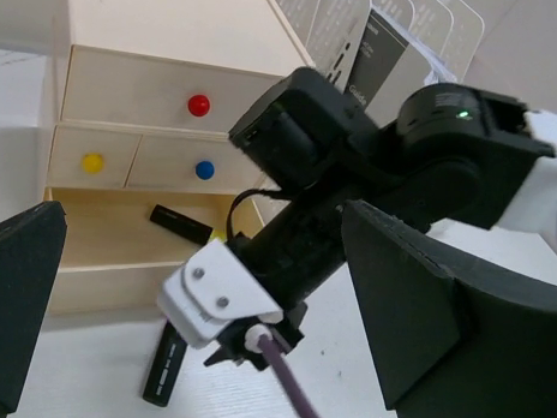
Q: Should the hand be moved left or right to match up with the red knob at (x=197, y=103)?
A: left
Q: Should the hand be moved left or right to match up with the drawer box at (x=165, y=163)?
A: left
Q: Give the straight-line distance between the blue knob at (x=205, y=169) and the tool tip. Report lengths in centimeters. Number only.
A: 32.0
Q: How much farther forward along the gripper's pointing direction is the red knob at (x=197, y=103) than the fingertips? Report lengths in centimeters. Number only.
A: 20.9
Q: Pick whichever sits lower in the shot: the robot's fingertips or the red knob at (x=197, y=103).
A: the robot's fingertips
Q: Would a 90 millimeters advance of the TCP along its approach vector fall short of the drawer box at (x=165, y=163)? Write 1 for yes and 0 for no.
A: 1
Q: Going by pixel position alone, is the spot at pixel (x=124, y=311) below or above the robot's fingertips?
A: below
